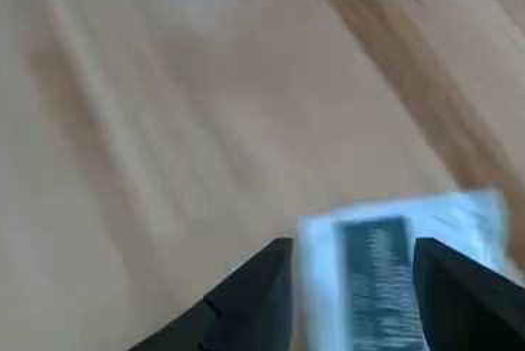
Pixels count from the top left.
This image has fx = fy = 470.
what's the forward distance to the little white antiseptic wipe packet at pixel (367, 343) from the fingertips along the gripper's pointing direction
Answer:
0.7 centimetres from the fingertips.
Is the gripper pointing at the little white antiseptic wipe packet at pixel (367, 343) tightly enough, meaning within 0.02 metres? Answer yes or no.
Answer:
No.
